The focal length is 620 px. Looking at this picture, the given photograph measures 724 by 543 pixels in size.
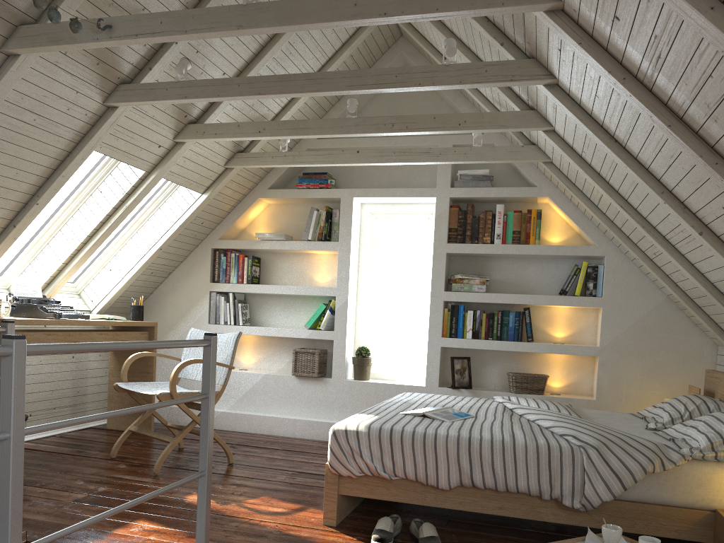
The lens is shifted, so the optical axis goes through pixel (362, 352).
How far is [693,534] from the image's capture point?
2.30 metres

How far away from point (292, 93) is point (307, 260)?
2.11 metres

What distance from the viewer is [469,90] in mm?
3763

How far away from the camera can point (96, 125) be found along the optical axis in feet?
10.1

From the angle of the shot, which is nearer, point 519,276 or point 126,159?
point 126,159

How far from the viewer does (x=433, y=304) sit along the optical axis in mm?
4354

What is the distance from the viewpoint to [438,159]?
3.78 m

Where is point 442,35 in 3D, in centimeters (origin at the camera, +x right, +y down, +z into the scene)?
(42, -164, 322)

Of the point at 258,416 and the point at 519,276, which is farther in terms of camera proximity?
the point at 258,416

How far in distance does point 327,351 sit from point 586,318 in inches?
74.6

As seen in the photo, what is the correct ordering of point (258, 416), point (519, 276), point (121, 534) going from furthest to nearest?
point (258, 416) → point (519, 276) → point (121, 534)

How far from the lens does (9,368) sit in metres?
1.23

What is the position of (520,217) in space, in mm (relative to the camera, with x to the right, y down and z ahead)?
(1069, -913, 4205)

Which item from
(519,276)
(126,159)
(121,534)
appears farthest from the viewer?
(519,276)

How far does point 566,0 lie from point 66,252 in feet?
10.4

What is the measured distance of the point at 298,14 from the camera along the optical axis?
210 cm

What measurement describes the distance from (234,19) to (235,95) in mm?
676

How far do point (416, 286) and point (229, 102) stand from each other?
1904 mm

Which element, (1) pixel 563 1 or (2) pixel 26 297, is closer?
(1) pixel 563 1

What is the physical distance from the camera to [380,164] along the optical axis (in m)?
3.91

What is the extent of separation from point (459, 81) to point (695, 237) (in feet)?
3.68

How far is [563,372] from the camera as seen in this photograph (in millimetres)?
4324

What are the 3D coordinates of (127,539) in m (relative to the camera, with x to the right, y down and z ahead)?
(-0.91, 0.72, 2.40)
